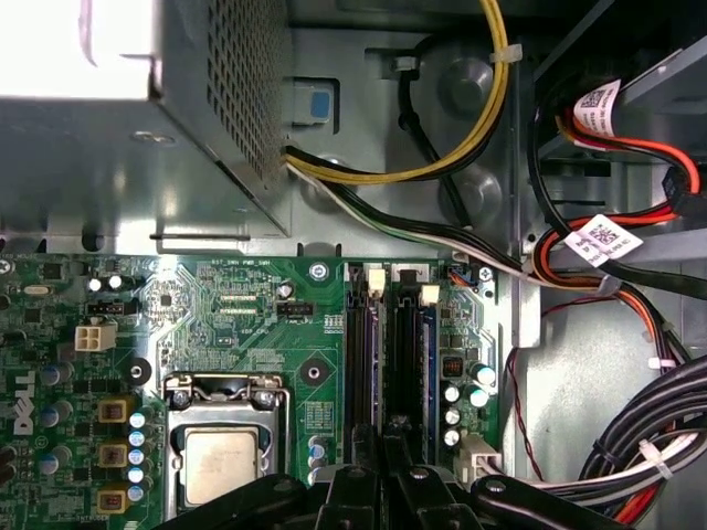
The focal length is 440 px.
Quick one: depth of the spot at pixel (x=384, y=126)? 0.204 m
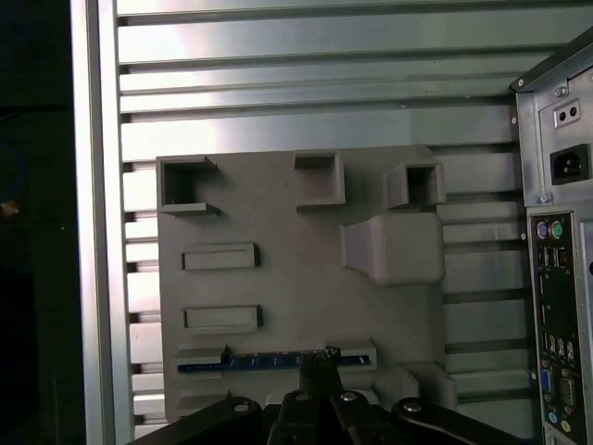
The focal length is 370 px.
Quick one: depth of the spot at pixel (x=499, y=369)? 0.289 m
